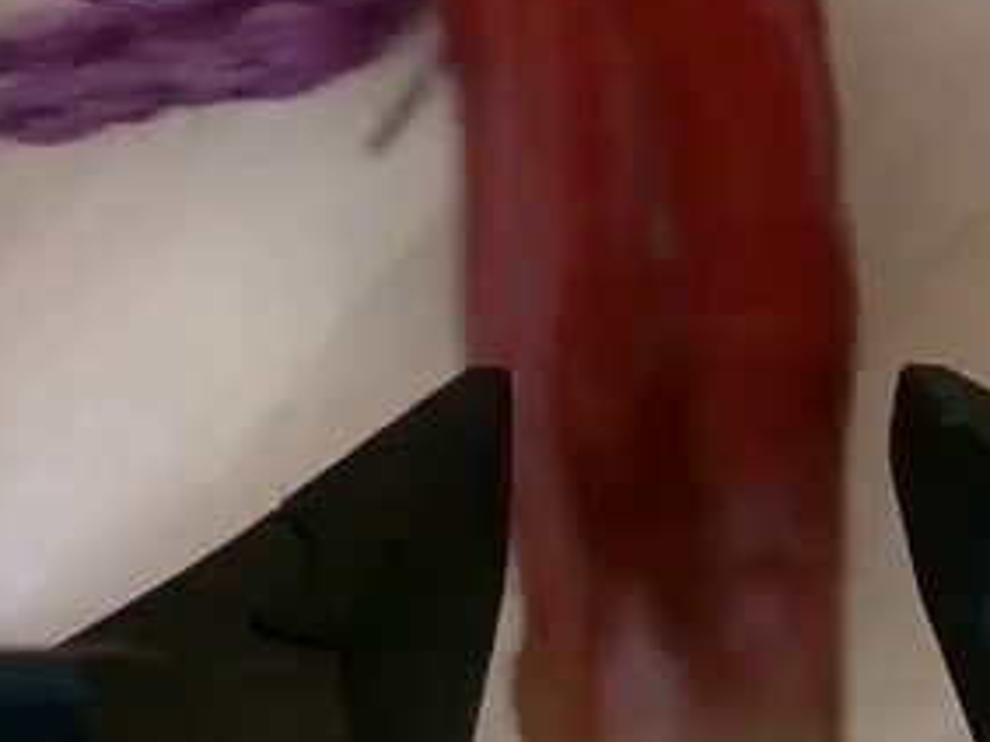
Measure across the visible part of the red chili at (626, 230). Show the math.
Physical size ≈ 3.6 cm
Opposite edges: (468, 244), (841, 213)
Size in pixels = √((841 - 468)² + (244 - 213)²) = 374 px
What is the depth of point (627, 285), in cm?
10.0
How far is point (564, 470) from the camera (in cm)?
10.3
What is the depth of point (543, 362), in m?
0.103
